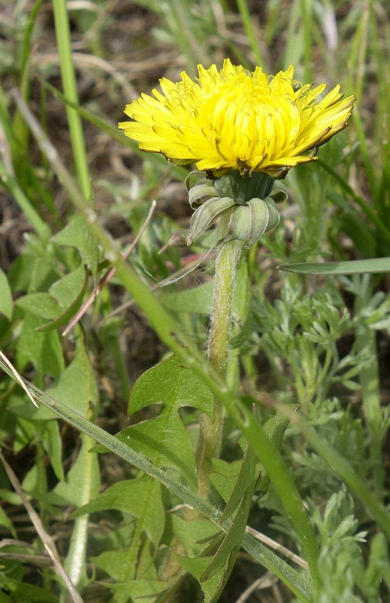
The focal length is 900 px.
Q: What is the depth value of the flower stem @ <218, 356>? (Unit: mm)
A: Estimated at 156 mm.
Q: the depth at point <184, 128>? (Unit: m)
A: About 0.151 m from the camera.
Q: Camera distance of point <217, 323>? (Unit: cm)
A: It's roughly 15.7 cm from the lens.
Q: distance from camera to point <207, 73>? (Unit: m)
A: 0.167 m from the camera.
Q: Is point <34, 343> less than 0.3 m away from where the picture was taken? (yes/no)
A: Yes
